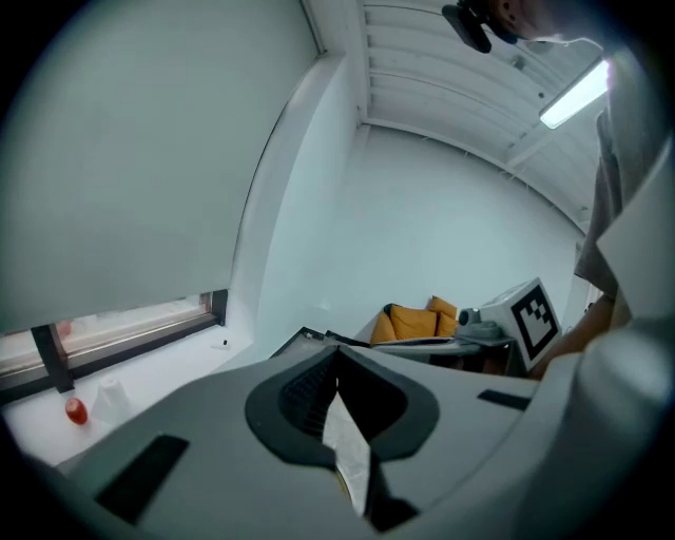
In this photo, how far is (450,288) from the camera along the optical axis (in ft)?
5.193

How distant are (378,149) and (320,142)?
1.106m

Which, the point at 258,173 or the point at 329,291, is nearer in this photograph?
the point at 258,173

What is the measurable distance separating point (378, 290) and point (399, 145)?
1781mm

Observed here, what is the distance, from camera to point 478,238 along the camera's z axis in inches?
58.80

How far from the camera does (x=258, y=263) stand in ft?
2.655

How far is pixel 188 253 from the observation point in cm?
52.8

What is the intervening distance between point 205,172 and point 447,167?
229.0cm

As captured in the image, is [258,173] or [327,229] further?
[327,229]

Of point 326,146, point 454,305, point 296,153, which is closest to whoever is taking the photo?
point 296,153

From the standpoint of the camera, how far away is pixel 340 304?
5.896 feet

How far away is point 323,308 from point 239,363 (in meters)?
1.155

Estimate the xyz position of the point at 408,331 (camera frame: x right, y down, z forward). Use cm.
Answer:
(70.9, 60.5, 143.5)

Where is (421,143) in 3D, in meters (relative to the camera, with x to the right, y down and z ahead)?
(1.043, -1.556, 1.523)

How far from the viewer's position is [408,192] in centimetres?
160.2

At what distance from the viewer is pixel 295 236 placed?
1.033 meters

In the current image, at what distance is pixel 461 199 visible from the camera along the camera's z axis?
1.500m

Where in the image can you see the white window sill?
[158,364]
